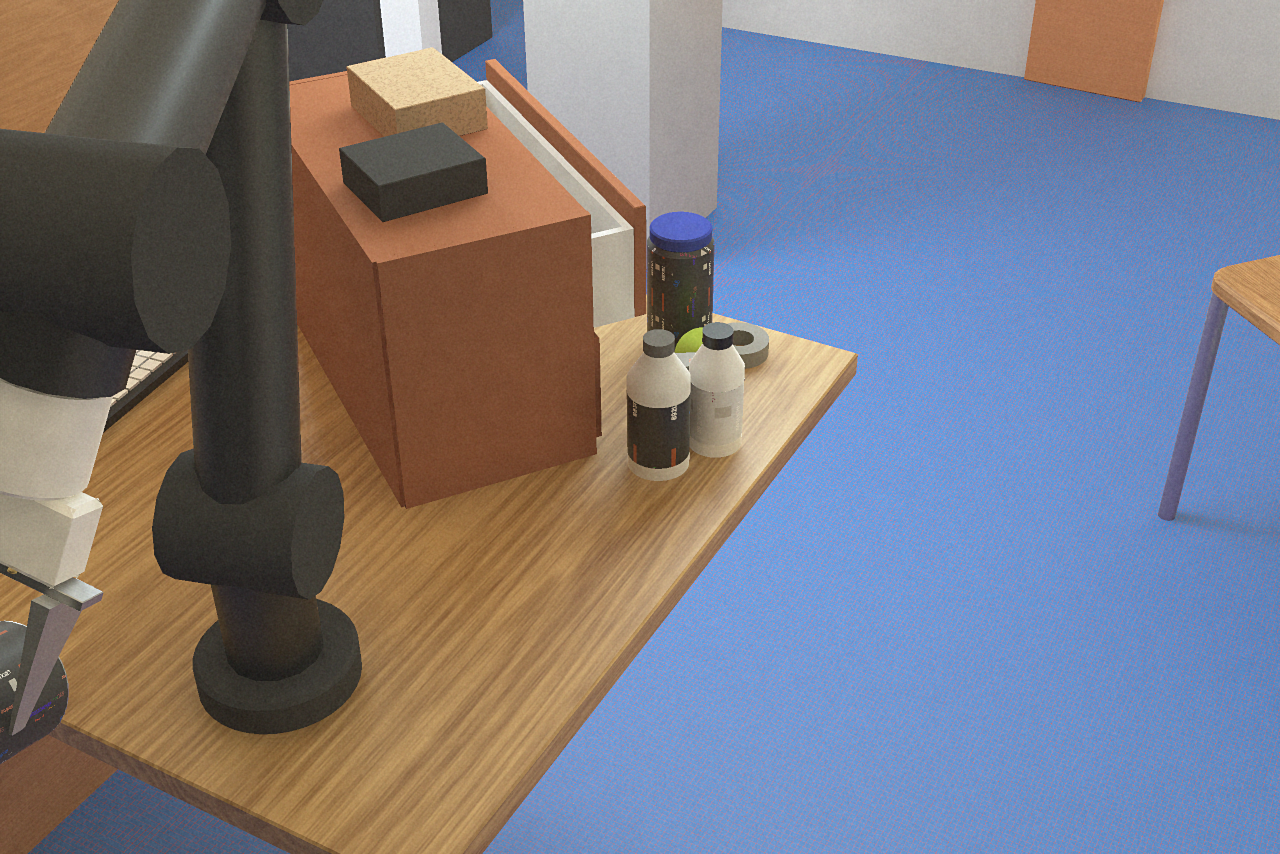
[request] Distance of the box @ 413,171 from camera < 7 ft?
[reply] Yep
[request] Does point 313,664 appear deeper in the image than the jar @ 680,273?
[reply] Nope
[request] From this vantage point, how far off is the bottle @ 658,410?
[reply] 4.8 ft
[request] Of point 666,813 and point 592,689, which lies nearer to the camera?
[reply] Point 592,689
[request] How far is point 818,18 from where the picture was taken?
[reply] 13.8 ft
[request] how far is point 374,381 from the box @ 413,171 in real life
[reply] 0.7 ft
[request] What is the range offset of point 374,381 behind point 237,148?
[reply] 1.3 ft
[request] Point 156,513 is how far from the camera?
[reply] 3.8 ft
